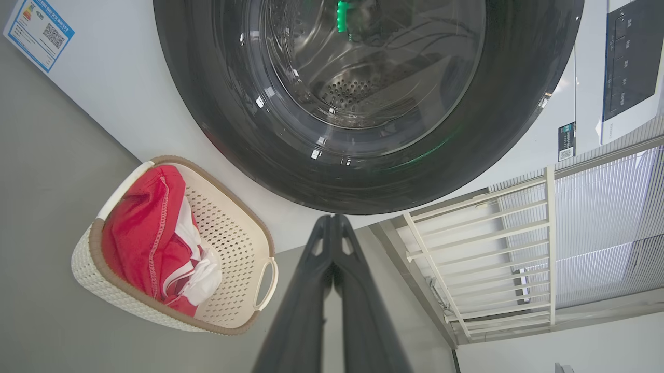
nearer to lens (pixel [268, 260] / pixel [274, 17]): Pixel [274, 17].
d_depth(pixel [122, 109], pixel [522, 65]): 0.119 m.
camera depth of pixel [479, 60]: 0.317 m.
